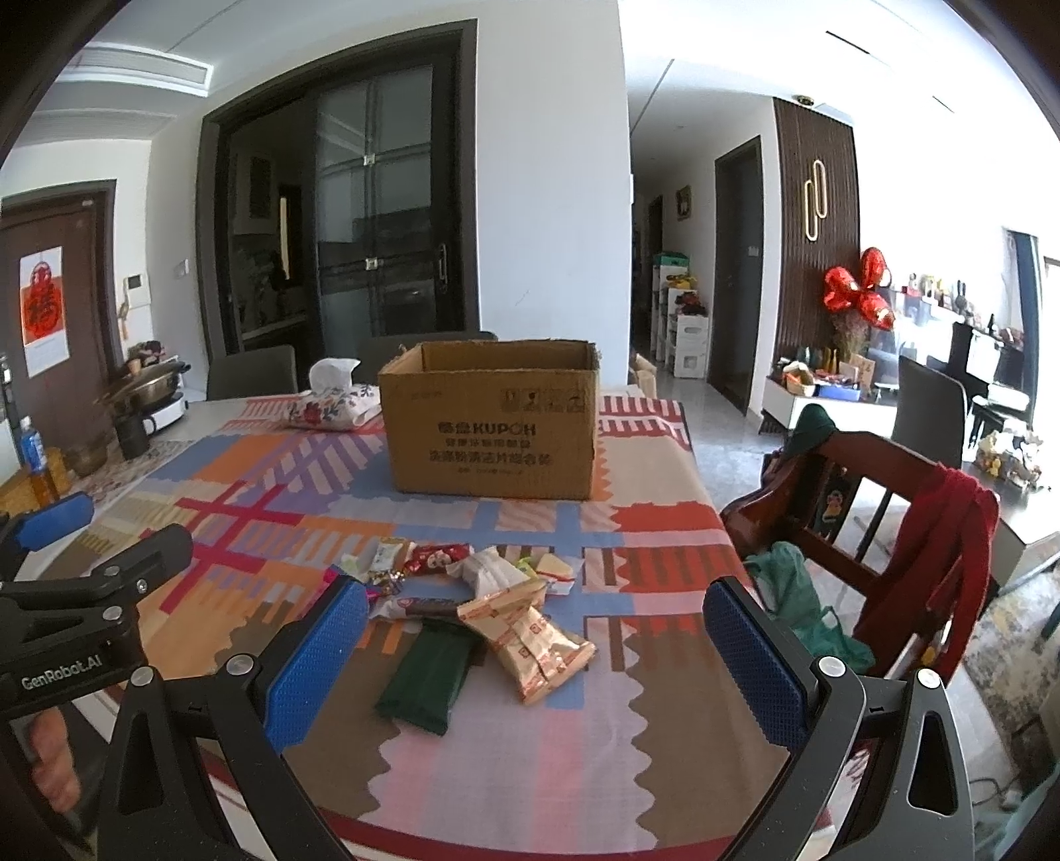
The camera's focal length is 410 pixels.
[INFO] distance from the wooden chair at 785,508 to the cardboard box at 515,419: 46.0 centimeters
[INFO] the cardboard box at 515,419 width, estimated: 22.8 centimeters
